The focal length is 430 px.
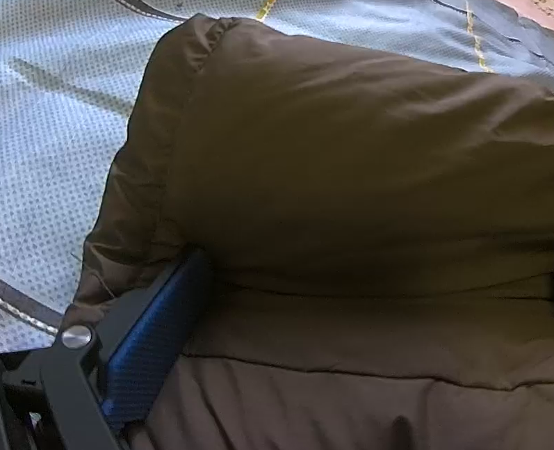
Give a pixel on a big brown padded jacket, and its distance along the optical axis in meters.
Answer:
[387,158], 0.094 meters

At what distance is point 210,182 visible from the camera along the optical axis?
106 millimetres

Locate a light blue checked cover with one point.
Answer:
[5, 33]

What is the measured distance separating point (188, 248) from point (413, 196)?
61 mm

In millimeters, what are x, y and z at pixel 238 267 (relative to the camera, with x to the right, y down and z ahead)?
(-11, 12, 119)

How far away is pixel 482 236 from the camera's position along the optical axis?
98 millimetres

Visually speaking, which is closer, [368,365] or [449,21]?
[368,365]

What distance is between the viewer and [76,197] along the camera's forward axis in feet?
0.420

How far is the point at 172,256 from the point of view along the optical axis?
4.58 inches

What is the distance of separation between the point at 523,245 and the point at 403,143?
44 millimetres

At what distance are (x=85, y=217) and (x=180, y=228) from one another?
36mm

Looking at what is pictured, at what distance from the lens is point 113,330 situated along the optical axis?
87mm

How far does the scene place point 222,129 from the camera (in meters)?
0.102

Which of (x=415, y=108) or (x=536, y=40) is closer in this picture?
(x=415, y=108)

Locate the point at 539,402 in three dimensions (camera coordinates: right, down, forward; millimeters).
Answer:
(56, 45, 80)

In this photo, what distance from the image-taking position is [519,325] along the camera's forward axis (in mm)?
99

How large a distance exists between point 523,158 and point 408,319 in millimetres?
50

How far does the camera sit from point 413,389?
0.092 metres

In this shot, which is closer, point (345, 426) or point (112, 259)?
point (345, 426)
